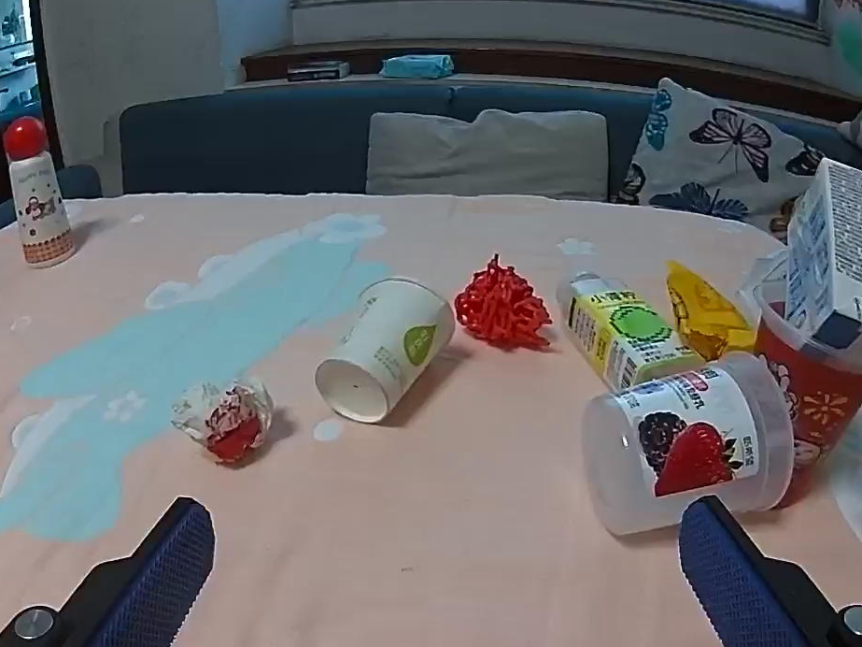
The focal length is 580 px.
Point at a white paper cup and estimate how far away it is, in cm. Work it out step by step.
Position in the image: (403, 326)
Endpoints: (330, 406), (429, 289)
Apparent size = √((429 - 330)² + (406 - 289)²) = 153 px
Real size ≈ 10.1 cm
Depth = focal length · real size / apparent size = 580 · 10.1 / 153 = 38.3 cm
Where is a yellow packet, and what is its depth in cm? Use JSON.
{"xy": [710, 323], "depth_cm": 34.5}
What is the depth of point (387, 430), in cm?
35.9
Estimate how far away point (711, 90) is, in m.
1.446
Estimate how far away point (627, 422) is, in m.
0.256
